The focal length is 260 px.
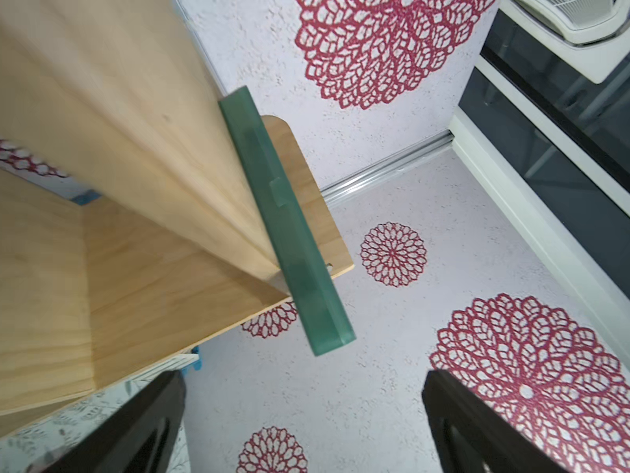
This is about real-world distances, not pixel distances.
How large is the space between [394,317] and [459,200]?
347 mm

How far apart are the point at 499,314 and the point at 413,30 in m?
0.590

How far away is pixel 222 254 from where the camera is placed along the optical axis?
0.402 feet

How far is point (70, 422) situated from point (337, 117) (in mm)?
658

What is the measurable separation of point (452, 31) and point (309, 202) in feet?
1.487

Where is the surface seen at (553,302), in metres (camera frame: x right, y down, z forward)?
(0.543, 0.141, 0.611)

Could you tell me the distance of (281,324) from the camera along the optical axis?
0.703m

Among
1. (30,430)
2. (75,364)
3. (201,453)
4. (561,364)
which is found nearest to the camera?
(75,364)

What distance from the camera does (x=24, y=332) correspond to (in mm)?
208

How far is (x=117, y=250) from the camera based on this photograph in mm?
272

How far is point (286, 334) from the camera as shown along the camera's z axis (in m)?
0.694

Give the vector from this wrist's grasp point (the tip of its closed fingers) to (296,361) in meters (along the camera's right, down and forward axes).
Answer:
(-0.048, 0.247, 0.577)

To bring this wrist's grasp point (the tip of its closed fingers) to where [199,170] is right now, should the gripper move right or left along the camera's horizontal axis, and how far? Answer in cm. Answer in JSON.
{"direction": "left", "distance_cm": 4.0}

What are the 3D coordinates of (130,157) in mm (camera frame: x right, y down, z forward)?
(-45, -18, 63)

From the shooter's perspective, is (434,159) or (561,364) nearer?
(561,364)

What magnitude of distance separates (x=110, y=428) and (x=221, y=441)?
0.744 m

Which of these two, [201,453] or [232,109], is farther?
[201,453]

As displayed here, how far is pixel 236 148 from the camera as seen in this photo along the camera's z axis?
19.8 cm

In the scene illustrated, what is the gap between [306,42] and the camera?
39.1 cm

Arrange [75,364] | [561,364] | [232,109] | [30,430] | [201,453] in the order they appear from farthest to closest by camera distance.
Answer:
1. [201,453]
2. [561,364]
3. [30,430]
4. [75,364]
5. [232,109]

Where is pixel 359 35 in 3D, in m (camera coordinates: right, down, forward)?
(0.069, -0.295, 0.412)

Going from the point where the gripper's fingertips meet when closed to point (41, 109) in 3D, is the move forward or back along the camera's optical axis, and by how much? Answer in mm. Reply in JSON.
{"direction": "back", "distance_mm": 48}

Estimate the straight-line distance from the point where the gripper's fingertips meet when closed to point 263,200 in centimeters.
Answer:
11.5

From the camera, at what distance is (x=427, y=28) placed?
1.468 feet

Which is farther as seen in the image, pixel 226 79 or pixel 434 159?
pixel 434 159

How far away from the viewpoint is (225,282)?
23.9 cm

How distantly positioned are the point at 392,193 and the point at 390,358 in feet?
1.337
